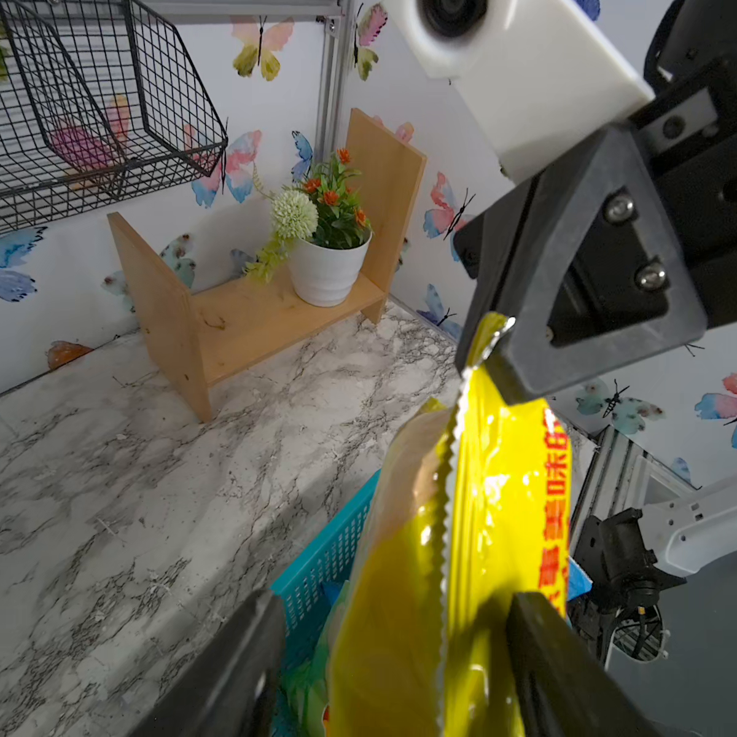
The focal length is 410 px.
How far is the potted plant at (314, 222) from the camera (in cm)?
59.3
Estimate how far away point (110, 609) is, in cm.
42.6
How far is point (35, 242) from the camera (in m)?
0.50
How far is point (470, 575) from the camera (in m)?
0.08
